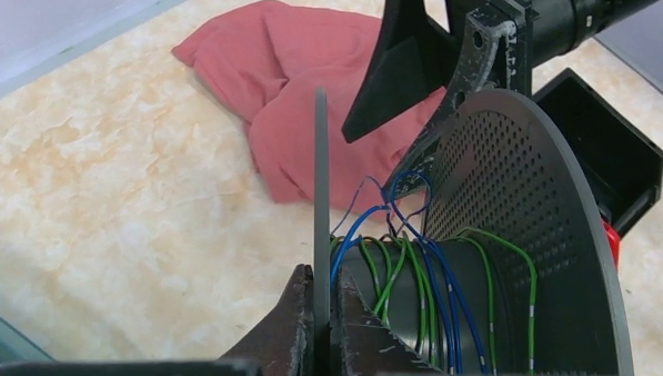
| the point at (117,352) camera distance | 43 cm. |
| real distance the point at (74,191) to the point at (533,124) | 47 cm. |
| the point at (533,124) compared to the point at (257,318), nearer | The point at (533,124). |
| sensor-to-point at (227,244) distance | 49 cm. |
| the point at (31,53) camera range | 55 cm. |
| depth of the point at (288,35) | 60 cm. |
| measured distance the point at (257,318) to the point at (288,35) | 35 cm. |
